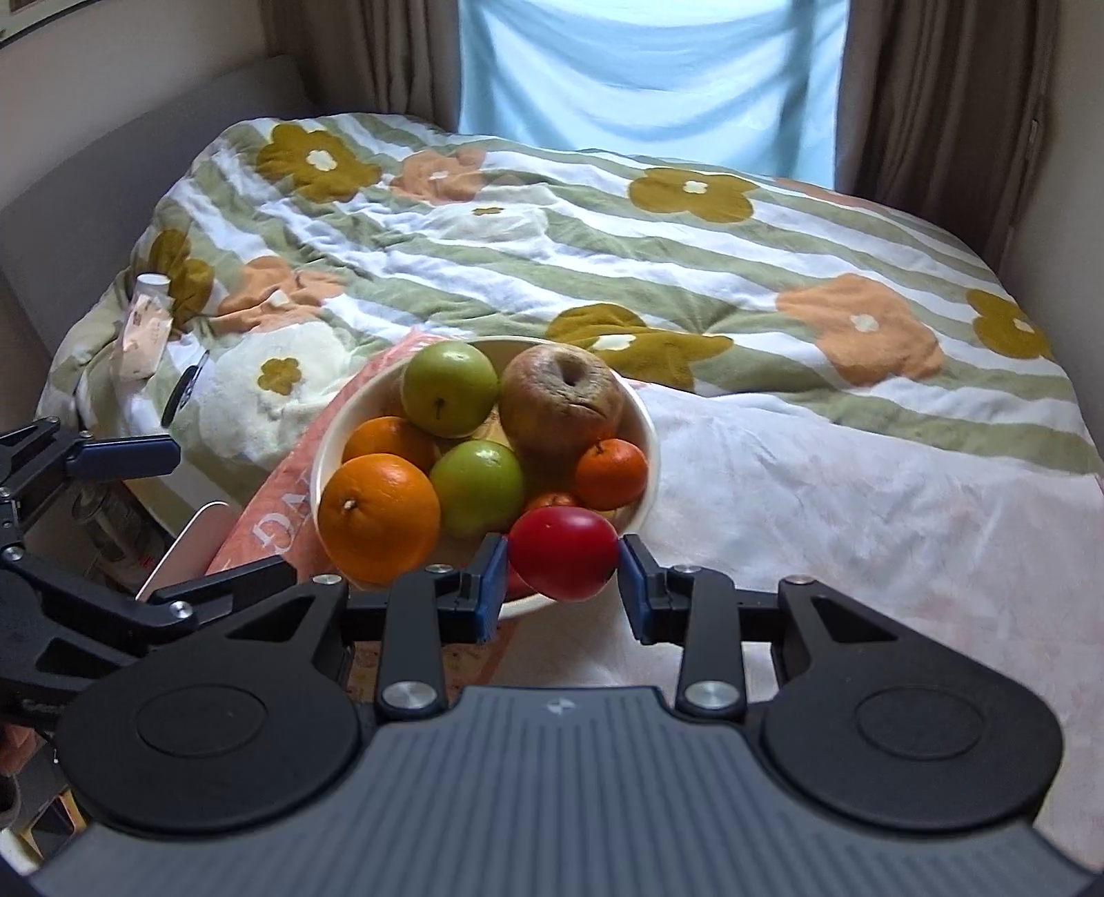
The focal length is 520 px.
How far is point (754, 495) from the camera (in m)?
0.297
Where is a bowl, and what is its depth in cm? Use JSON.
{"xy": [646, 477], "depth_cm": 26.1}
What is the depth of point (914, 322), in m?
0.689
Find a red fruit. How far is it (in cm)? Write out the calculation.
Pixel: (563, 553)
Edges: (563, 506), (563, 600)
Span in the image = 600 - 506 = 94 px
Actual span ~ 2.6 cm
Depth = focal length * actual span / span in the image = 520 * 2.6 / 94 = 14.4 cm
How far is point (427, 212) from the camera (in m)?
1.007
